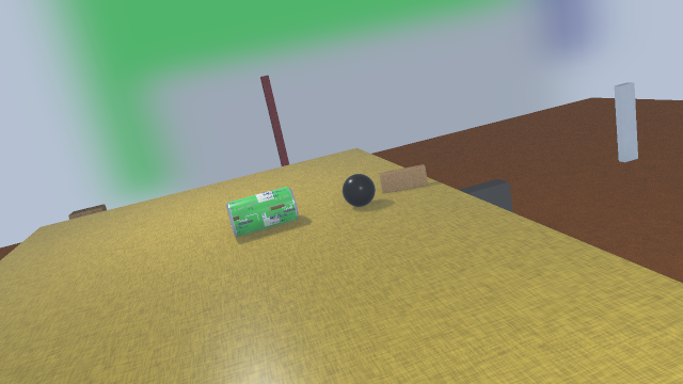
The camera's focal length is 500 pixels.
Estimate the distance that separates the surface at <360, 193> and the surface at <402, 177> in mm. 123 millimetres
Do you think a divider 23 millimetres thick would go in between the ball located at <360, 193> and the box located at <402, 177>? Yes
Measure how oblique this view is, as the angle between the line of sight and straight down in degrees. 75 degrees
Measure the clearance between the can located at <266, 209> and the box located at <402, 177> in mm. 180 millimetres
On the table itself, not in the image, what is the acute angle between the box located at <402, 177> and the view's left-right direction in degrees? 2 degrees
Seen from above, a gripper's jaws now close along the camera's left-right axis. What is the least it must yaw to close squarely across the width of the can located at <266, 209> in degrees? 76 degrees
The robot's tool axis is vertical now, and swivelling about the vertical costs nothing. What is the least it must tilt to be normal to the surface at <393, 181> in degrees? 90 degrees
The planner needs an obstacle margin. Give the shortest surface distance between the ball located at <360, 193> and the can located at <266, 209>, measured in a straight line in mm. 89 millimetres
